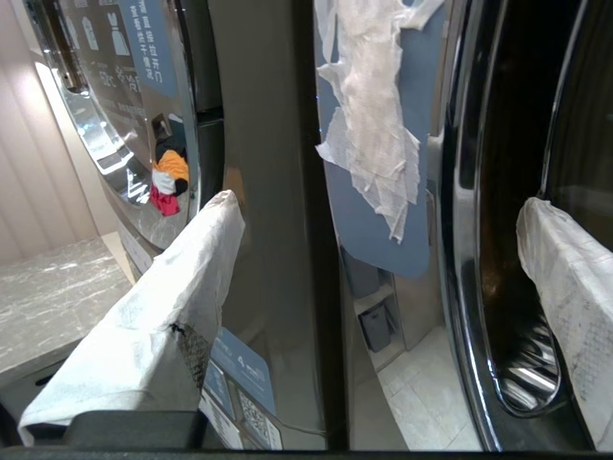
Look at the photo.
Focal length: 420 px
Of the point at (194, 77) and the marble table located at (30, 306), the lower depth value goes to the point at (194, 77).
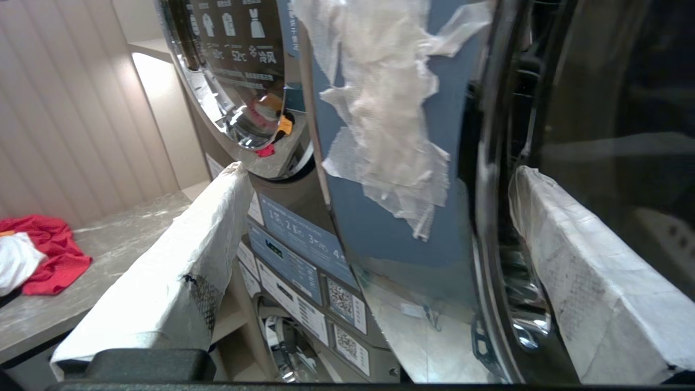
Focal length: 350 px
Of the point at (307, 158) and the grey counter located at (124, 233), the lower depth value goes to the point at (307, 158).
